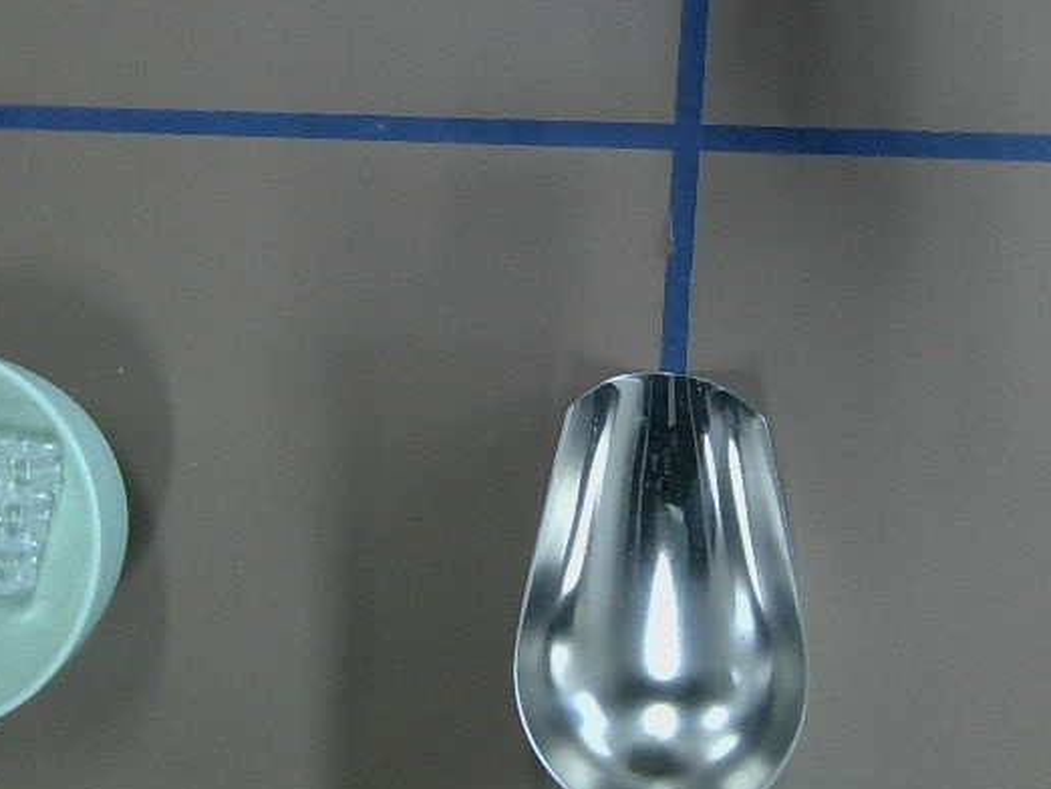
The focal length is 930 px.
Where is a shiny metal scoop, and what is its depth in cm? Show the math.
Position in the image: (659, 659)
Endpoints: (528, 587), (796, 587)
Size in pixels = 796 - 528 = 268 px
Physical size: about 9.4 cm
Depth = focal length * physical size / size in pixels = 930 * 9.4 / 268 = 32.6 cm
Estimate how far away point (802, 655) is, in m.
0.32
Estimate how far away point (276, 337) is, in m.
0.37
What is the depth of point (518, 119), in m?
0.36
